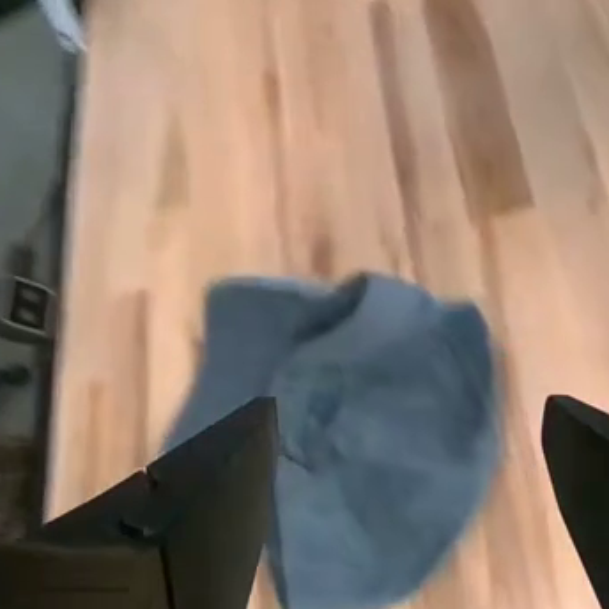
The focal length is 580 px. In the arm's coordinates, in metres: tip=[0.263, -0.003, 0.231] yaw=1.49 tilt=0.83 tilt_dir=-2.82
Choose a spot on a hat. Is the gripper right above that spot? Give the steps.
Hat: pixel (367, 425)
Spot straight below the gripper: (556, 509)
Gap right in the picture ≈ -0.107 m
Gap up in the picture ≈ 0.052 m
Picture right, in the arm's axes = (cos(yaw), sin(yaw)) = (cos(1.49), sin(1.49)) = (0.081, 0.997)
Picture up, in the arm's axes = (-sin(yaw), cos(yaw)) = (-0.997, 0.081)
Move = gap right * picture right + gap up * picture up = -0.107 * (0.081, 0.997) + 0.052 * (-0.997, 0.081) = (-0.061, -0.102) m
Goal = tip + move = (0.263, -0.003) + (-0.061, -0.102) = (0.202, -0.105) m
Distance to move = sqrt((-0.061)^2 + (-0.102)^2) = 0.119 m
Lined up (within 0.02 m)? 0.119 >= 0.02, so no
